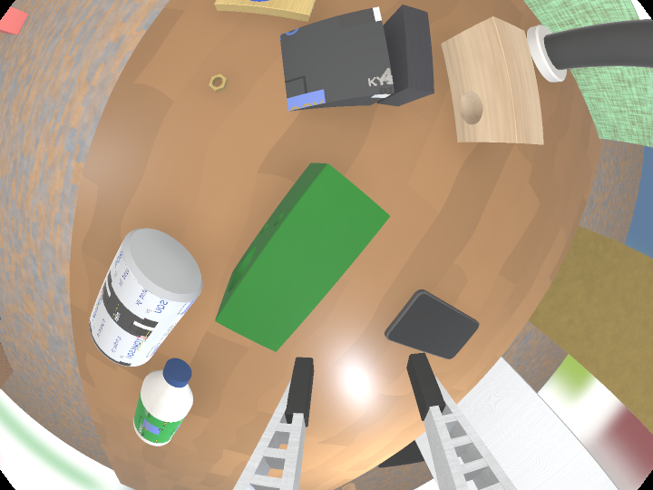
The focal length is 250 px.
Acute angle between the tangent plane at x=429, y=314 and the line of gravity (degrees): 90
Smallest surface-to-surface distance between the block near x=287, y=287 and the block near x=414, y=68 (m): 0.076
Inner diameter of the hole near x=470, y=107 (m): 0.032
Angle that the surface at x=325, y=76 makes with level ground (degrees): 34
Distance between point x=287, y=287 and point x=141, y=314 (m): 0.106
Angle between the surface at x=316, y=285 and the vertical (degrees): 90
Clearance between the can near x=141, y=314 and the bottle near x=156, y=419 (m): 0.018
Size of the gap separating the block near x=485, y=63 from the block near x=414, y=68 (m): 0.051
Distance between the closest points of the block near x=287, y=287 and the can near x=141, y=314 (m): 0.020
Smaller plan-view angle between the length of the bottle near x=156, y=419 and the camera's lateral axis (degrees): 53
